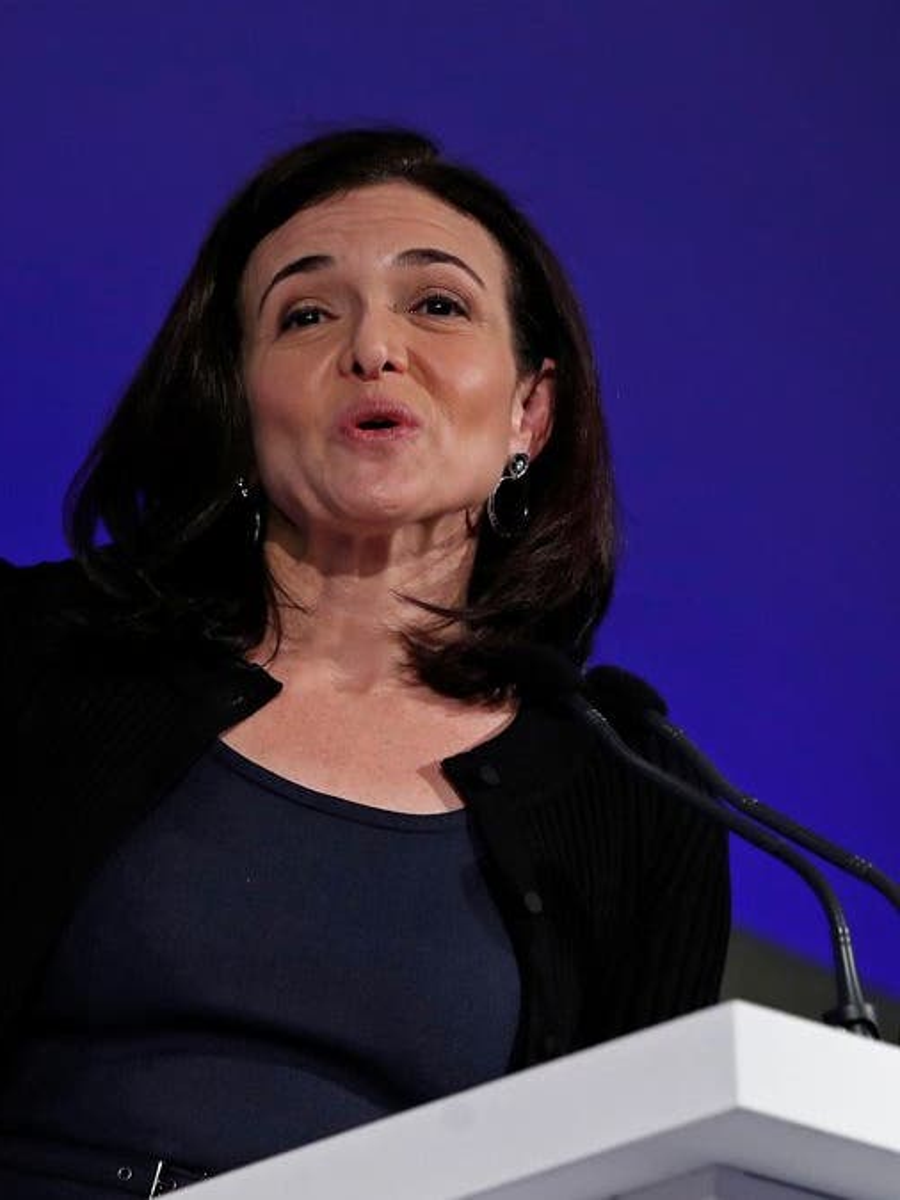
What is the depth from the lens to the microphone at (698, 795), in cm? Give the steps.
Opposite edges: (540, 649), (880, 1039)
Physical span parallel to the image plane ≈ 24.4 cm
Span in the image = √((880 - 540)² + (1039 - 649)²) = 517 px
Focal length ≈ 11950 px
Depth = focal length · physical span / span in the image = 11950 · 24.4 / 517 = 564.0 cm
